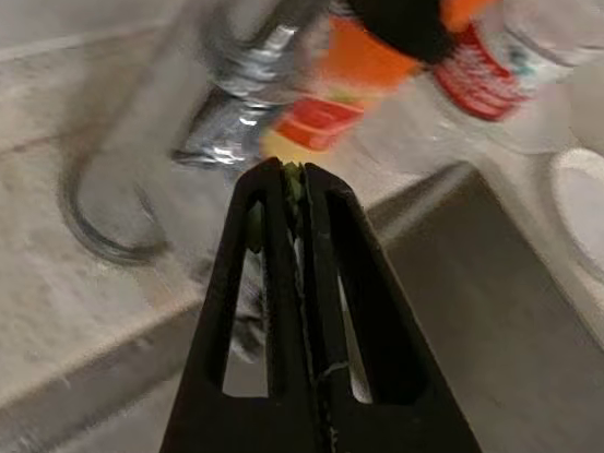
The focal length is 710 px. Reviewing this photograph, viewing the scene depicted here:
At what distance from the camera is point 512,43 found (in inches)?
12.35

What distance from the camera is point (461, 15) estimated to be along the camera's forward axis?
265mm

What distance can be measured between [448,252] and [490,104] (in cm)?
18.0

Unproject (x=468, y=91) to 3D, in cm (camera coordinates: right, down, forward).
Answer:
(7.6, -6.3, 33.5)

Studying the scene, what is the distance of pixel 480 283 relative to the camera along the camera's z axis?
1.628 feet

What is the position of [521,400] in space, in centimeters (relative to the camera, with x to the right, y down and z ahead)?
(15.0, 12.0, 50.6)

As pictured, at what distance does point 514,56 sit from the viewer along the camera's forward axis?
1.044 feet

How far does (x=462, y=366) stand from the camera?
1.733 feet

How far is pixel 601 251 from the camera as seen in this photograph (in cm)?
46.6

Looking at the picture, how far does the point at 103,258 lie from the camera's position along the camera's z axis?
28.2 centimetres

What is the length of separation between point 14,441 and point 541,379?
0.364 m

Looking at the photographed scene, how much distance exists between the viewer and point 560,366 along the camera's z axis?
481mm

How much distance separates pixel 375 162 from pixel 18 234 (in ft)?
0.642

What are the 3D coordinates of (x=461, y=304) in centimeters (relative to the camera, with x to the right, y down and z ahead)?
(11.1, 5.4, 51.1)

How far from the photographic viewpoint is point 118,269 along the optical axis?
28.3 cm

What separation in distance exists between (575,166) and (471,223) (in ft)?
0.259

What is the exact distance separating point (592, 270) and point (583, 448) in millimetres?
125

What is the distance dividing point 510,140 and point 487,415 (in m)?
0.202
